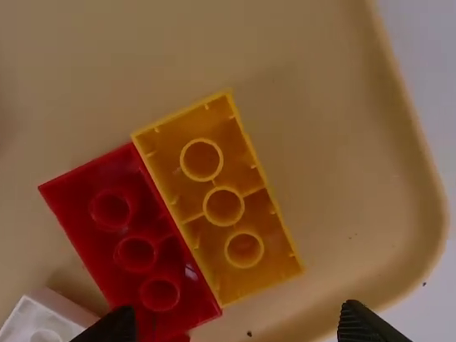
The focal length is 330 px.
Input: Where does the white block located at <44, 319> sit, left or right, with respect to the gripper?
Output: left
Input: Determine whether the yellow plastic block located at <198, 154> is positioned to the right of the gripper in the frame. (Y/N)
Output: N
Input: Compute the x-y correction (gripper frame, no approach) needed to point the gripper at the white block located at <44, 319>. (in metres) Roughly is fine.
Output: left by 0.07 metres and down by 0.02 metres
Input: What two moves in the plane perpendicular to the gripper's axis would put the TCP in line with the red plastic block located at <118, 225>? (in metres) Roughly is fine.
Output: left by 0.04 metres and up by 0.02 metres
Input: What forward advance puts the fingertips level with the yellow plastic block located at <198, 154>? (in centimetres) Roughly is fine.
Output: 3 centimetres
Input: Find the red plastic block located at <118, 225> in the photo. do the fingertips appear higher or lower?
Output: lower
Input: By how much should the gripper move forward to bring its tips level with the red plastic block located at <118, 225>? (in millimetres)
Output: 21 millimetres
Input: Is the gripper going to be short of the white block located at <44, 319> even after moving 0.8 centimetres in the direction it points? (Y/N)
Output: Y
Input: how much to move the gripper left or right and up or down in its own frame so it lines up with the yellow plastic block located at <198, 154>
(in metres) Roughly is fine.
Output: left by 0.01 metres and up by 0.04 metres
